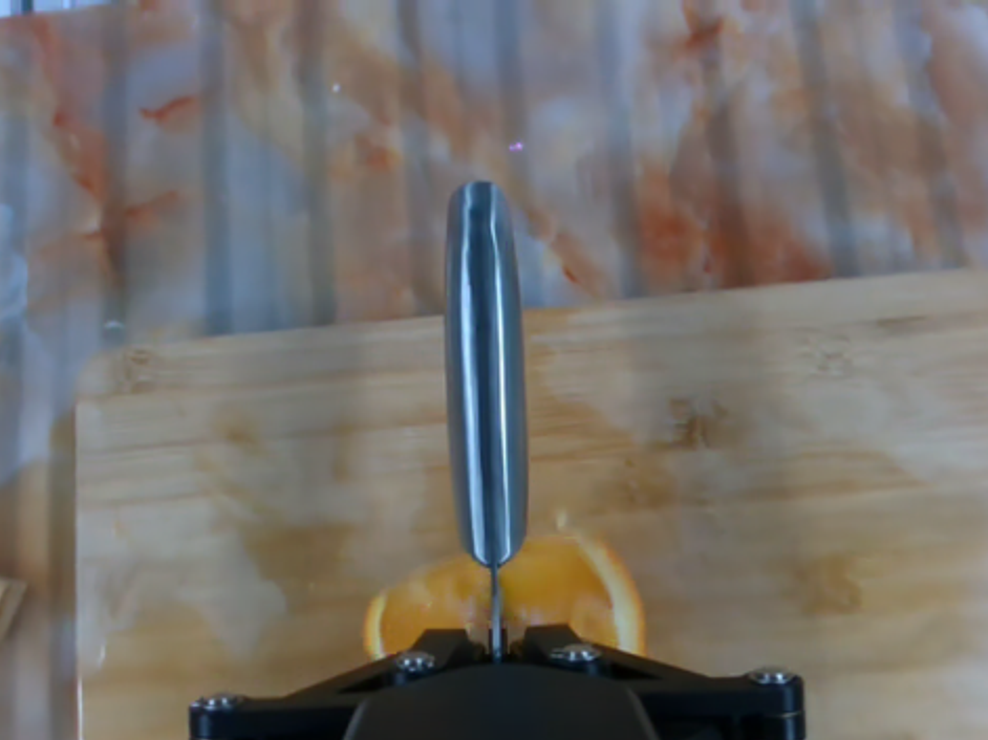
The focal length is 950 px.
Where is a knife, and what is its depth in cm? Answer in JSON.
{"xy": [485, 378], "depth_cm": 16.2}
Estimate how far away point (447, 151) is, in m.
0.372
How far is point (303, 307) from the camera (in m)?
0.360
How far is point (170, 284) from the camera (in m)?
0.364
